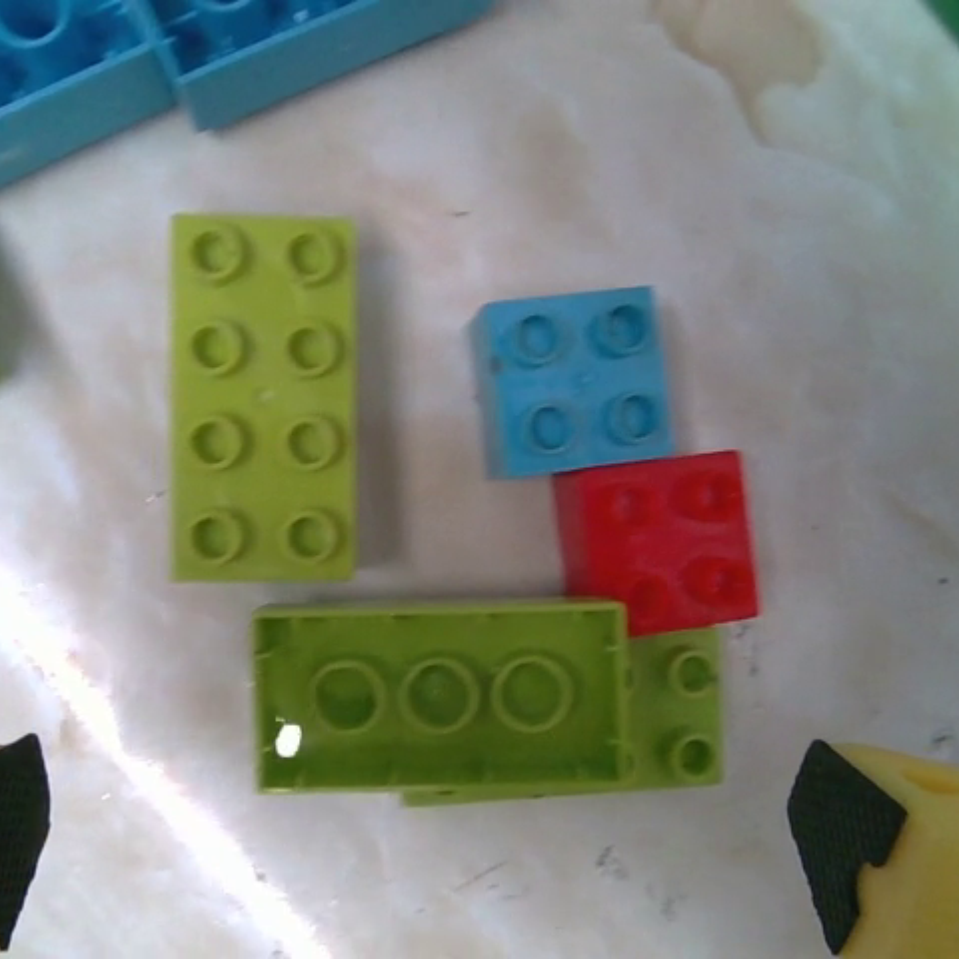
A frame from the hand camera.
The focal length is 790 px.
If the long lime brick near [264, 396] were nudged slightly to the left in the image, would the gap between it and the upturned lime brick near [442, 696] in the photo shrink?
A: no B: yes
A: no

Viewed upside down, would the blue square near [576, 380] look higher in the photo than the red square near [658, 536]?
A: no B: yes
A: no

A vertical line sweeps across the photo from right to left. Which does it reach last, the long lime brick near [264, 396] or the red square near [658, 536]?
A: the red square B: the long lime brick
B: the long lime brick

